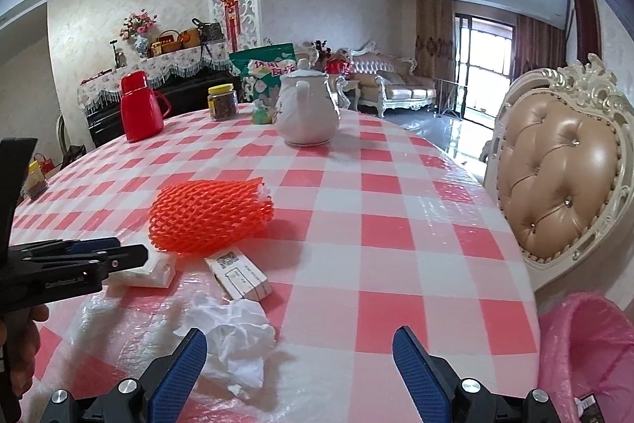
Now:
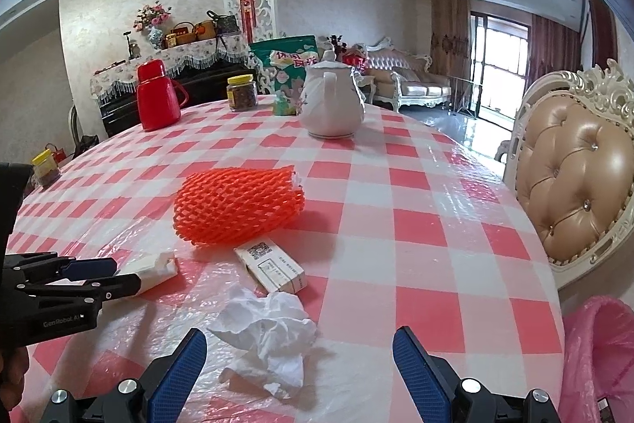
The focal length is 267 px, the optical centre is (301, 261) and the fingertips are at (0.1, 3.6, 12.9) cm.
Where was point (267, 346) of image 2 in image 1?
[227, 350]
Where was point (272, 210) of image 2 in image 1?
[239, 221]
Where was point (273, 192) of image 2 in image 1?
[239, 203]
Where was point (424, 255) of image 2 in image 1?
[391, 259]
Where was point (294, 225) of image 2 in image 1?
[263, 234]
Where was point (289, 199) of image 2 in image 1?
[255, 210]
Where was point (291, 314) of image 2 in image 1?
[251, 320]
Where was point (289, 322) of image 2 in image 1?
[249, 327]
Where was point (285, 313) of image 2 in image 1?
[246, 319]
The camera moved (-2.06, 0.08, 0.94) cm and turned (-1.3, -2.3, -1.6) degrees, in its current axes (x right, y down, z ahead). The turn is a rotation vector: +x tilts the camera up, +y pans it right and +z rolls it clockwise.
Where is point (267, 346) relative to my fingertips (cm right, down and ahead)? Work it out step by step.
Same point in image 1: (227, 350)
Lens distortion: too large to triangulate
Estimated depth ≈ 14.3 cm
Right of the camera ≈ -1.9 cm
Down from the camera ≈ 4.7 cm
From the fingertips = (right, down, depth) - fingertips = (-1.9, 4.7, 14.3) - (0.1, 3.6, 12.9) = (-2.0, 1.1, 1.4) cm
Would the fingertips close on that exact spot? maybe
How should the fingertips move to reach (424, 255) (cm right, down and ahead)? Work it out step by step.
Same point in image 1: (391, 259)
Lens distortion: too large to triangulate
Estimated depth ≈ 23.2 cm
Right of the camera ≈ 11.5 cm
Down from the camera ≈ -0.6 cm
From the fingertips = (right, down, depth) - fingertips = (11.5, -0.6, 23.2) - (0.1, 3.6, 12.9) = (11.4, -4.2, 10.3) cm
Would the fingertips close on that exact spot? no
